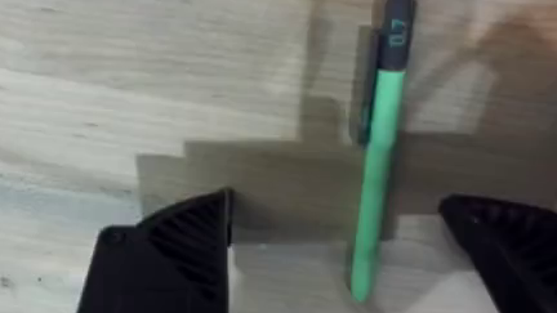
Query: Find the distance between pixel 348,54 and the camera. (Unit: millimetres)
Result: 189 mm
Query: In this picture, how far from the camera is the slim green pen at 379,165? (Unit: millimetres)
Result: 201 mm
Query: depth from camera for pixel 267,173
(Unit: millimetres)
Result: 206 mm
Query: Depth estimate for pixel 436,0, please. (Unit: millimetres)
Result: 184 mm
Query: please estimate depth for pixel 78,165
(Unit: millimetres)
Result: 198 mm
